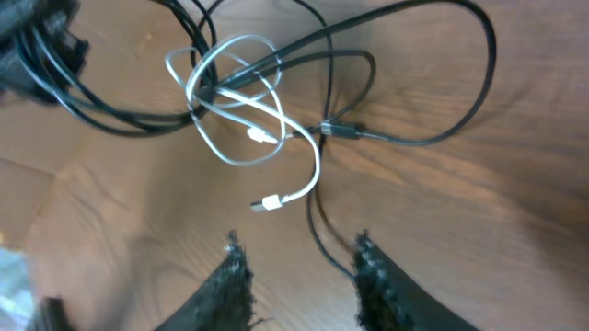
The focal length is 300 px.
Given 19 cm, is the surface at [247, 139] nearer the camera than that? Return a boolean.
False
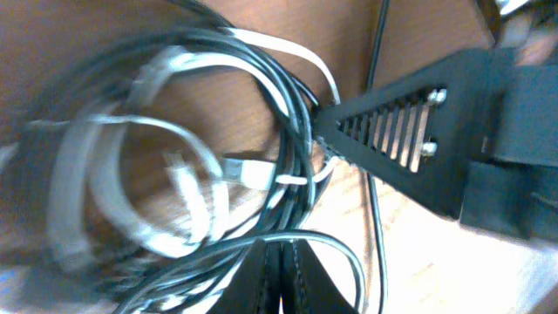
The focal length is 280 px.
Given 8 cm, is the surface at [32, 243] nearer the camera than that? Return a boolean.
False
